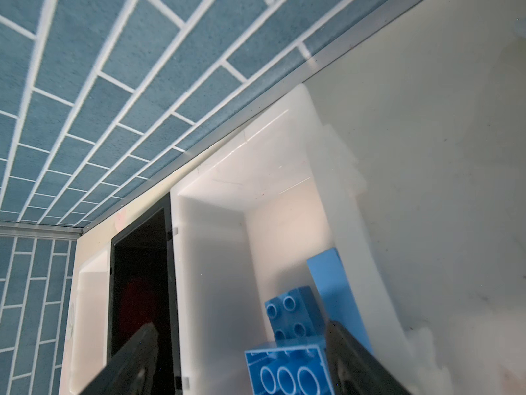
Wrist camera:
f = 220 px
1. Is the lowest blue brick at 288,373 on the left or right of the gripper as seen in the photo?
right
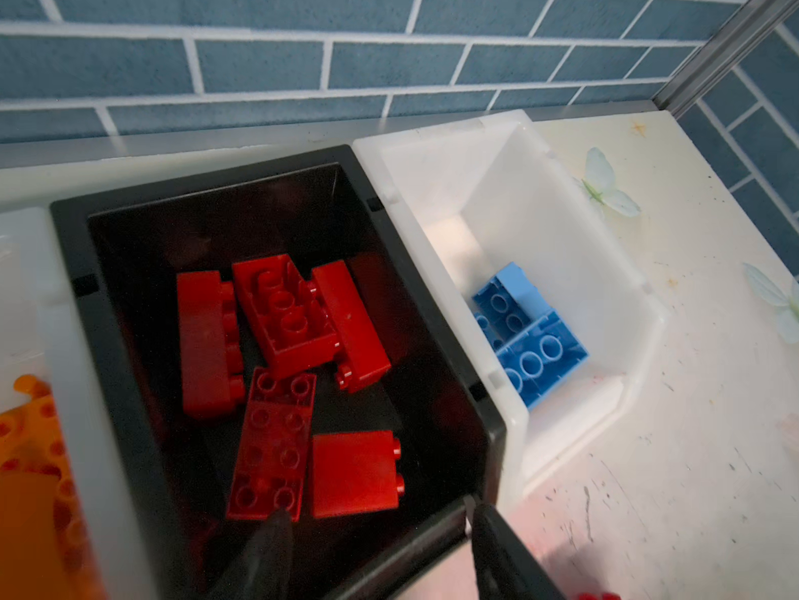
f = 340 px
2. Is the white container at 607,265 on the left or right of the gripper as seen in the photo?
right
